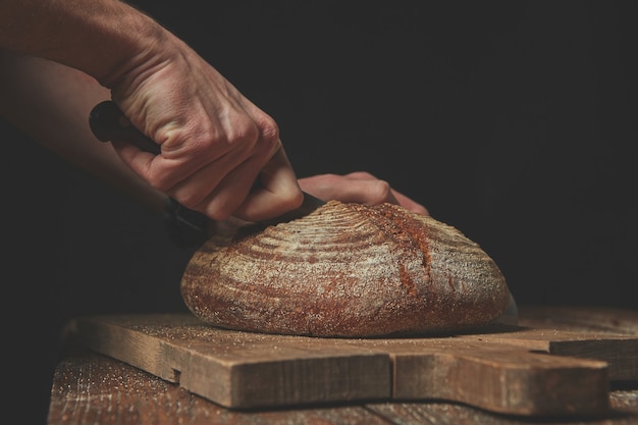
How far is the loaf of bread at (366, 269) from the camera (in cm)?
91.9
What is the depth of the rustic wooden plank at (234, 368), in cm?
77.1
